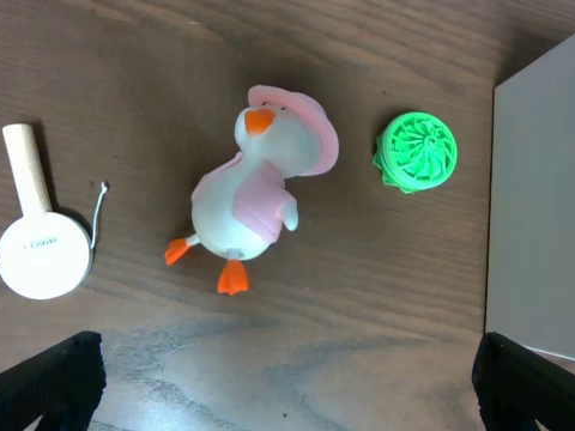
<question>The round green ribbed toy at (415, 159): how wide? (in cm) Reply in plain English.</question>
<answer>From the image, the width of the round green ribbed toy at (415, 159) is estimated at 5.2 cm.</answer>
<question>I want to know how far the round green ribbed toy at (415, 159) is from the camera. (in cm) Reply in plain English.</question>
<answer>Seen from the camera, the round green ribbed toy at (415, 159) lies at a depth of 25.1 cm.</answer>
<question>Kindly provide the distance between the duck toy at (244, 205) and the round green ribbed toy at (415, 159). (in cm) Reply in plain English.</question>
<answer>distance from the duck toy at (244, 205) to the round green ribbed toy at (415, 159) is roughly 11.9 cm</answer>
